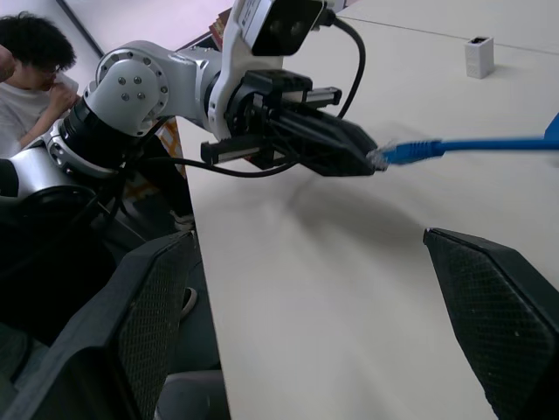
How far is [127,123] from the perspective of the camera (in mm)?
278

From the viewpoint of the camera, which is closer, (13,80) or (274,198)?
(274,198)

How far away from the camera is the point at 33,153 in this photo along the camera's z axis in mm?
305

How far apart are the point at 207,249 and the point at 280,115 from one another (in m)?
0.169

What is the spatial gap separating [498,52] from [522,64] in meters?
0.039

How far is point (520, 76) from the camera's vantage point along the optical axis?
323mm

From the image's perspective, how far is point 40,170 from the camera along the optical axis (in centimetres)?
29.6

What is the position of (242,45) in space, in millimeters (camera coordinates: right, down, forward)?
(-21, -102, 211)

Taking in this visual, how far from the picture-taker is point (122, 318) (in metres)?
0.060

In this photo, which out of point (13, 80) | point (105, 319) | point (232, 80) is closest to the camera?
point (105, 319)

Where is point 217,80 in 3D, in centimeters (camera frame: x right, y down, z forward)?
(-4.3, -9.6, 25.2)

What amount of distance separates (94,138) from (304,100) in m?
0.175

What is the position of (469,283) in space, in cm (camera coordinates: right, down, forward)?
(4.5, 1.7, 8.0)

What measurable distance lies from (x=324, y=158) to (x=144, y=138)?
18.0 cm

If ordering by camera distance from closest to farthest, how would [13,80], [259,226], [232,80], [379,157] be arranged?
[379,157]
[232,80]
[259,226]
[13,80]

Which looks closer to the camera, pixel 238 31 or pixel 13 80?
pixel 238 31

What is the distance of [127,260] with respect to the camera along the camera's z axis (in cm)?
7.5

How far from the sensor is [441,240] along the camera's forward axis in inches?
3.70

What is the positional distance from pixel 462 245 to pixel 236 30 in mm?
188

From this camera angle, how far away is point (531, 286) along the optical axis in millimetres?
64

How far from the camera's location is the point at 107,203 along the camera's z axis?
0.328 m

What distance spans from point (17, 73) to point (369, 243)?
46.54 inches
